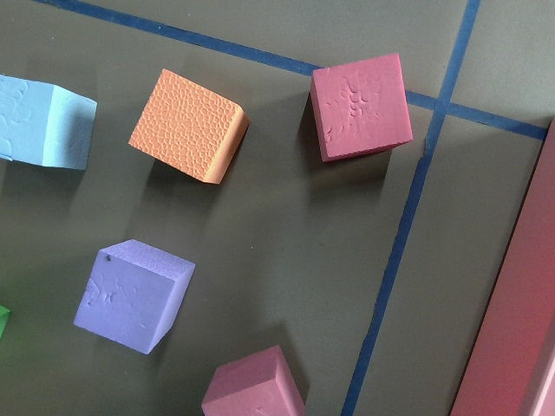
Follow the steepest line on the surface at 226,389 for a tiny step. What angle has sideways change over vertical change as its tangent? approximately 4°
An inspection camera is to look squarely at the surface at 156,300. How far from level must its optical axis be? approximately 87°
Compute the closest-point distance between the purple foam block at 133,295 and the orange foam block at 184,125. approximately 7.0 cm
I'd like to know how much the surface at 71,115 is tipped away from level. approximately 88°
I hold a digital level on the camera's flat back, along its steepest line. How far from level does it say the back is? approximately 4°
